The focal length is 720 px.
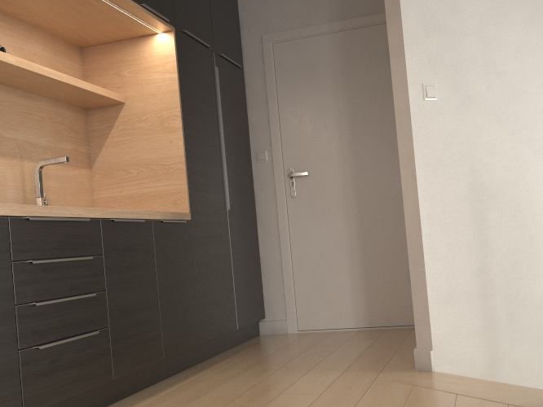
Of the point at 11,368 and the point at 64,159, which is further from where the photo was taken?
the point at 64,159

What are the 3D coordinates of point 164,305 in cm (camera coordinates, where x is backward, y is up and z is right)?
(-357, -51, -53)

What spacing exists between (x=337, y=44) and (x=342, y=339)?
2018 mm

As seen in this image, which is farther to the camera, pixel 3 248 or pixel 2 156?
pixel 2 156

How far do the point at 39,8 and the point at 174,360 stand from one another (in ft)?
6.19

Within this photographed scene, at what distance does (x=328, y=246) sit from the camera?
16.5 feet

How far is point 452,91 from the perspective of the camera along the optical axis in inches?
135

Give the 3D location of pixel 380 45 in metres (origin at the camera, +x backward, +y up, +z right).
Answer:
(-4.97, 1.07, 0.74)

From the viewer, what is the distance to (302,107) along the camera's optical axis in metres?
5.10

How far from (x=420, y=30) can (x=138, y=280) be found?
68.5 inches

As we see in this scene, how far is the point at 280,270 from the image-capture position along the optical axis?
16.8 ft

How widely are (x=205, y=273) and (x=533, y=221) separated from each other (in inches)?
70.0

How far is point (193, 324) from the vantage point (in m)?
3.90

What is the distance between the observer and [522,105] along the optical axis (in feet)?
12.0

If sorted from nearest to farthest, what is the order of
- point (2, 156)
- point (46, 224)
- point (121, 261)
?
point (46, 224), point (121, 261), point (2, 156)

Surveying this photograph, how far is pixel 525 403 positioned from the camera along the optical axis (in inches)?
99.5

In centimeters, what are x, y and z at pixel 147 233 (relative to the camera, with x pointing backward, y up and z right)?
(-348, -14, -60)

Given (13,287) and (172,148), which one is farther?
(172,148)

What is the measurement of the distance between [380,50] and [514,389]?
2817mm

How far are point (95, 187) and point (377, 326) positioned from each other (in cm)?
210

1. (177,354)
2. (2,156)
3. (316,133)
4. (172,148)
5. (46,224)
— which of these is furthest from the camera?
(316,133)

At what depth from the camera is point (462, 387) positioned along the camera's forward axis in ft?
9.37

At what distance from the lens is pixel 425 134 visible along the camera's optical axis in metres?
3.34
